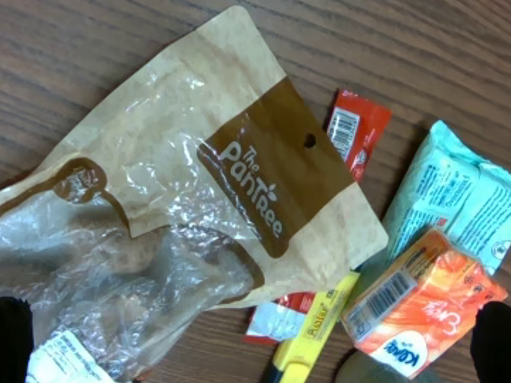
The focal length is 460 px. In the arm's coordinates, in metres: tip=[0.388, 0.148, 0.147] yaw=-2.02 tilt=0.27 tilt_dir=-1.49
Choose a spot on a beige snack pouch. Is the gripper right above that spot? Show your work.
Beige snack pouch: pixel (188, 211)
Spot straight below the gripper: (194, 153)
Offset right in the image ≈ -0.004 m
Offset up in the image ≈ -0.029 m
Image right, in the arm's axes = (cos(yaw), sin(yaw)) = (cos(-2.02), sin(-2.02)) = (-0.434, -0.901)
Image up, in the arm's axes = (-sin(yaw), cos(yaw)) = (0.901, -0.434)
Move = offset right · image right + offset up · image up = -0.004 · (-0.434, -0.901) + (-0.029) · (0.901, -0.434) = (-0.024, 0.016) m
Target = tip + move = (0.388, 0.148) + (-0.024, 0.016) = (0.364, 0.164) m
Distance to move = √((-0.024)² + 0.016²) = 0.029 m
Lined up (within 0.02 m)? 0.029 ≥ 0.02, so no
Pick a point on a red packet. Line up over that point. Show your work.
Red packet: pixel (358, 120)
Spot straight below the gripper: (194, 153)
Offset right in the image ≈ 0.090 m
Offset up in the image ≈ 0.007 m
Image right, in the arm's axes = (cos(yaw), sin(yaw)) = (cos(-2.02), sin(-2.02)) = (-0.434, -0.901)
Image up, in the arm's axes = (-sin(yaw), cos(yaw)) = (0.901, -0.434)
Move = offset right · image right + offset up · image up = 0.090 · (-0.434, -0.901) + 0.007 · (0.901, -0.434) = (-0.033, -0.084) m
Target = tip + move = (0.388, 0.148) + (-0.033, -0.084) = (0.355, 0.064) m
Distance to move = √((-0.033)² + (-0.084)²) = 0.090 m
Lined up before the move (within 0.02 m)? 0.090 ≥ 0.02, so no
